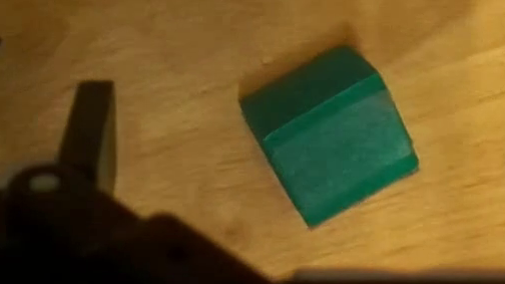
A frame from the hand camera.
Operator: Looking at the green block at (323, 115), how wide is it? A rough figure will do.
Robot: Close to 4 centimetres.
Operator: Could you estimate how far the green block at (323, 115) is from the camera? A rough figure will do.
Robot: The green block at (323, 115) sits about 22 centimetres away.
